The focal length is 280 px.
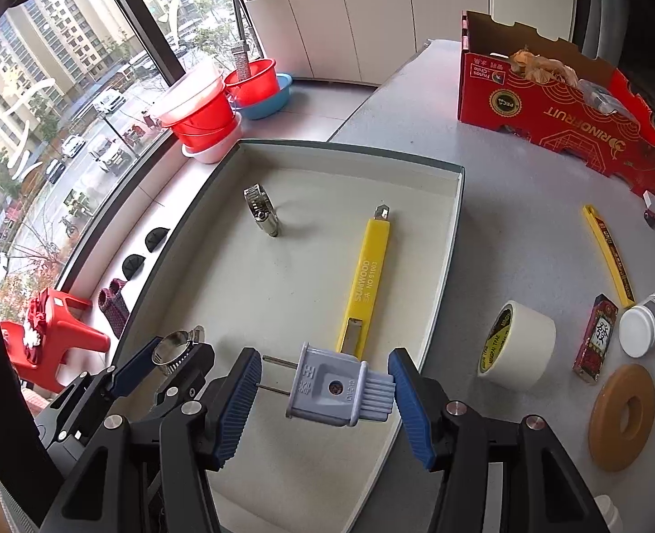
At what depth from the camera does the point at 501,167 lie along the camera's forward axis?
21.6cm

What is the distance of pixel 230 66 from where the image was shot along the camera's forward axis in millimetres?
1205

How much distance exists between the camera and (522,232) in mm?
185

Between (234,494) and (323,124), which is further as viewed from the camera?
(323,124)

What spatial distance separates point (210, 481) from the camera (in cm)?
14.5

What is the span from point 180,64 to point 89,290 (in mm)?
1221

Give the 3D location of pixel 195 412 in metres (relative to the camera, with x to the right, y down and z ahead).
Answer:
(-0.040, 0.043, 0.069)

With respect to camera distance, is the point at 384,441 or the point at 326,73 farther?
the point at 326,73

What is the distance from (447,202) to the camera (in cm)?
20.5

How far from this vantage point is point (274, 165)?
0.844 feet

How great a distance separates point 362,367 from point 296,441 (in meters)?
0.091

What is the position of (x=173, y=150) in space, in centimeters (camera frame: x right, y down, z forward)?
(-78.7, -60.7, 119.7)

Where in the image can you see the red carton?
(562, 108)

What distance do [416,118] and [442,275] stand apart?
20.1 cm

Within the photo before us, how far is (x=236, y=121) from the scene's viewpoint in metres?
1.135

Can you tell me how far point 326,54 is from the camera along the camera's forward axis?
42.60 inches

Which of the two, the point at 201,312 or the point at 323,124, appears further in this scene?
the point at 323,124

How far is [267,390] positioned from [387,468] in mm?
94
